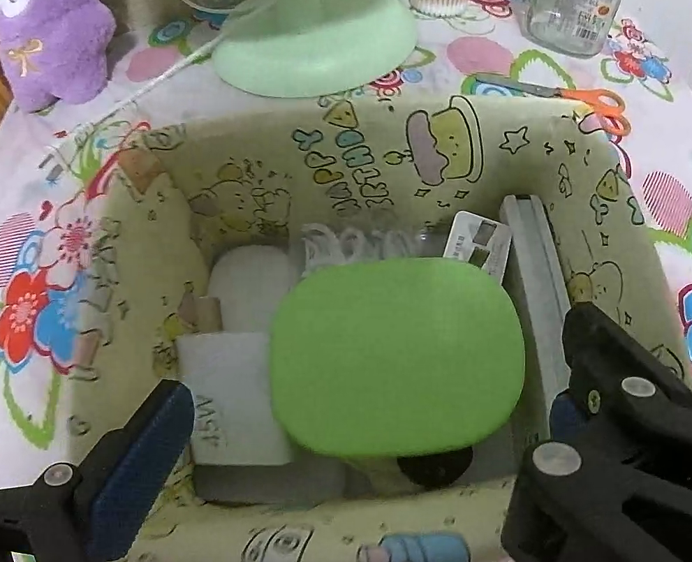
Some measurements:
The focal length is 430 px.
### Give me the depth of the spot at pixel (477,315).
5.9 inches.

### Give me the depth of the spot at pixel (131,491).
3.0 inches.

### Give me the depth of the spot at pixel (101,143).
11.5 inches.

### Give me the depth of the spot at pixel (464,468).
6.4 inches.

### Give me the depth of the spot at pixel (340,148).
6.5 inches.

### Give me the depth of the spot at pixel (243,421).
6.3 inches.

